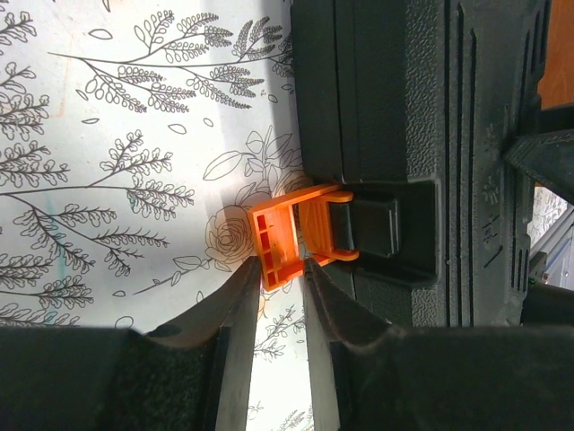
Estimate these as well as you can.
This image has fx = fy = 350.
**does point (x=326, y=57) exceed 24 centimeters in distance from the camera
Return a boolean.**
False

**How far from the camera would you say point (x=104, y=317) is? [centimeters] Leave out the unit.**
12.3

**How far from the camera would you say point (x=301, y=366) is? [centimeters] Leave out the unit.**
19.5

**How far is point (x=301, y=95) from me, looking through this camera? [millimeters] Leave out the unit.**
155

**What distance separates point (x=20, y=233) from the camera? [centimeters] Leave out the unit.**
10.3

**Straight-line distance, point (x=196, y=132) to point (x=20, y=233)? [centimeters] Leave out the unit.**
6.7

